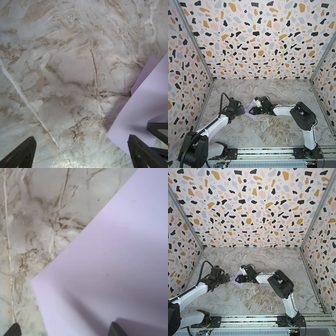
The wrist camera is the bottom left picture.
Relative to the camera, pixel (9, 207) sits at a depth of 21.8 cm.
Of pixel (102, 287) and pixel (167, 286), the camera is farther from pixel (102, 287).
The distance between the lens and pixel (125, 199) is 11.3 cm.
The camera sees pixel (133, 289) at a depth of 10.3 cm.
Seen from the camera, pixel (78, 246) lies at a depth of 13.3 cm.
